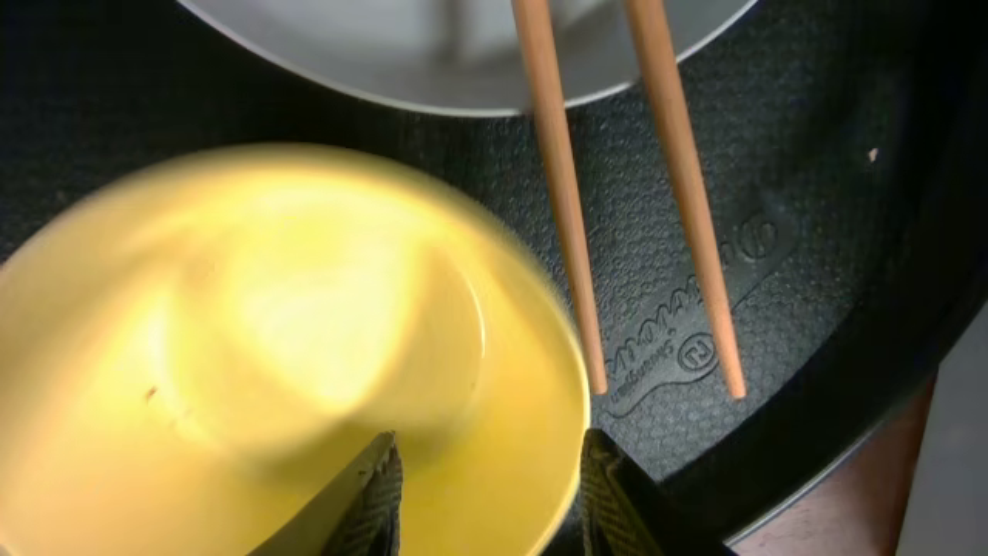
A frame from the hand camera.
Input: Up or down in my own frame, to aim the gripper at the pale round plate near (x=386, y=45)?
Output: up
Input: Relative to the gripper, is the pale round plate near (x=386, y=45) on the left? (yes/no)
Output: Yes.
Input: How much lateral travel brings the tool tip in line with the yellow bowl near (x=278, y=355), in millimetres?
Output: left 61
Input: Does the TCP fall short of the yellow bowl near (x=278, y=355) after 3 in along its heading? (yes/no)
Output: No.
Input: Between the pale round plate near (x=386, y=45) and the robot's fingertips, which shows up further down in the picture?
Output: The robot's fingertips.
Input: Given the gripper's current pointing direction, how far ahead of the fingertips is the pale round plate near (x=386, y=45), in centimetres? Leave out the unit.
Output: 6.2
